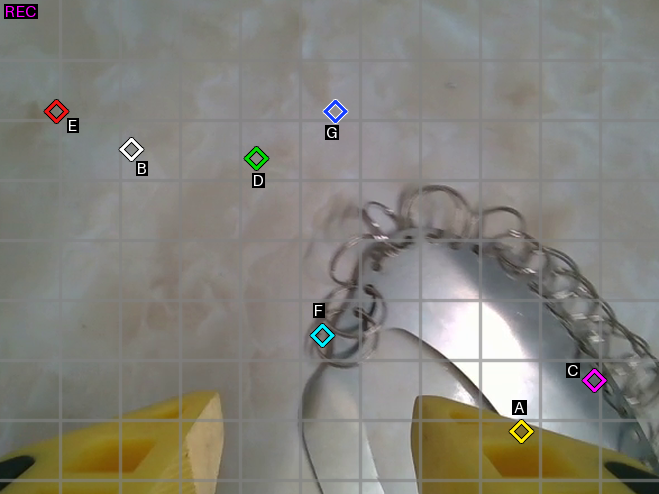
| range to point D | 0.179 meters |
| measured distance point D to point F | 0.075 meters |
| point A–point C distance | 0.130 meters |
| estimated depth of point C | 0.178 meters |
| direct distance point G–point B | 0.086 meters |
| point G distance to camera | 0.194 meters |
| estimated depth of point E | 0.168 meters |
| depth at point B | 0.169 meters |
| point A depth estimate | 0.074 meters |
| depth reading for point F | 0.162 meters |
